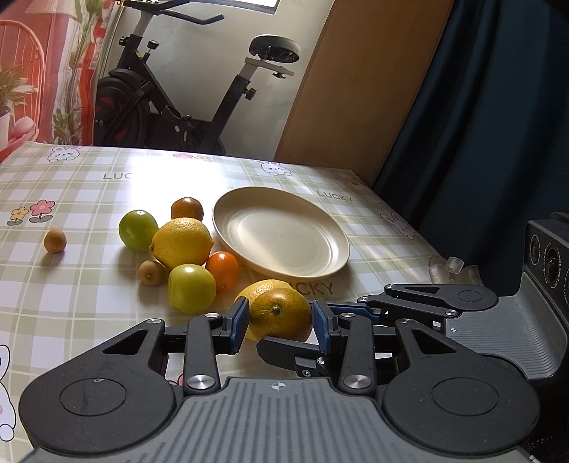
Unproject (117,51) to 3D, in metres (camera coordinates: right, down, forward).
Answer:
(-0.889, -1.040, 0.982)

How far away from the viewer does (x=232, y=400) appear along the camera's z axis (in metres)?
0.052

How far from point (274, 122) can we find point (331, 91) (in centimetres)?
75.1

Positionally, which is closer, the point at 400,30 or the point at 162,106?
the point at 400,30

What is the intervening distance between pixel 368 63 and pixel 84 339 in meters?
0.800

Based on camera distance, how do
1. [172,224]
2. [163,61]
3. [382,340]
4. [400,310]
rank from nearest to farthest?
[382,340], [400,310], [172,224], [163,61]

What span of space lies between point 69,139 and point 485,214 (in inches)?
52.35

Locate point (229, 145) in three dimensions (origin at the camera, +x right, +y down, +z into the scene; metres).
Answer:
(-0.274, -0.526, 1.397)

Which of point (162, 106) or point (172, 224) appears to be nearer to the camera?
point (172, 224)

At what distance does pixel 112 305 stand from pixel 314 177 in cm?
50.5

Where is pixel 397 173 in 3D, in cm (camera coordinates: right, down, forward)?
(34.8, -19.6, 71.1)

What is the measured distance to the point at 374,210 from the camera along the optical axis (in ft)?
1.858

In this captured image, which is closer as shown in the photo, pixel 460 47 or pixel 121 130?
pixel 460 47

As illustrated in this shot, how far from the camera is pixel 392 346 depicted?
0.300 ft

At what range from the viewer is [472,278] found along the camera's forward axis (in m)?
0.391

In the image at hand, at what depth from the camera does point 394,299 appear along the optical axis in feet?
0.527

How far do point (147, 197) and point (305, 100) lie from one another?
1.690ft

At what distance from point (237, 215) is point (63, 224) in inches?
9.68

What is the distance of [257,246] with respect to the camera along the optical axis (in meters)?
0.341

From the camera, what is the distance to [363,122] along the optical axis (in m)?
0.674

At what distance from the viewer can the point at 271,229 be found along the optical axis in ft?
1.249

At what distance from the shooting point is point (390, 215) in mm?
579

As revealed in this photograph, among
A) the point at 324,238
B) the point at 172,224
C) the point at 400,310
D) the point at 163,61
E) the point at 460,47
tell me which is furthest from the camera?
the point at 163,61
